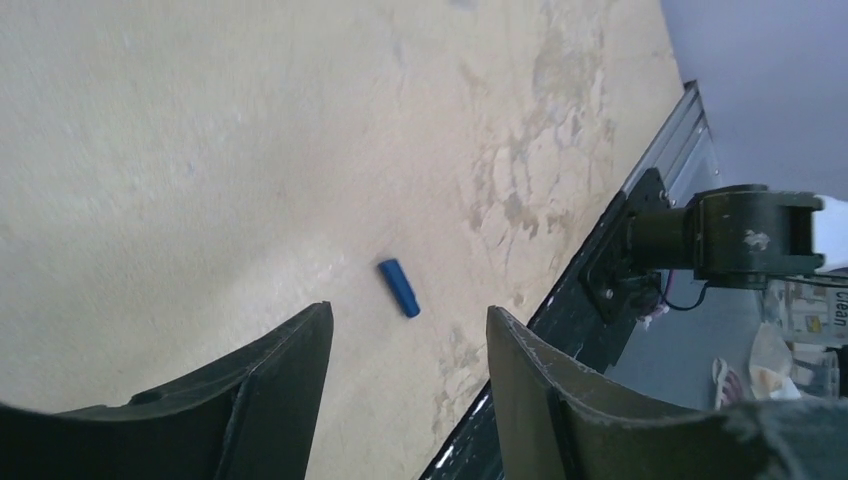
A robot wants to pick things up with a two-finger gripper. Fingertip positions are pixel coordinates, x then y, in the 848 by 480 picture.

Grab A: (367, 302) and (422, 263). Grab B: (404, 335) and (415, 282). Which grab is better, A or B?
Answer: A

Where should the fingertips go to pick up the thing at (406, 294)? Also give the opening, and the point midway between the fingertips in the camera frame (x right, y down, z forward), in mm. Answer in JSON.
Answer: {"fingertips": [[380, 303], [416, 275]], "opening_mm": 33, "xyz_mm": [-20, 29, 277]}

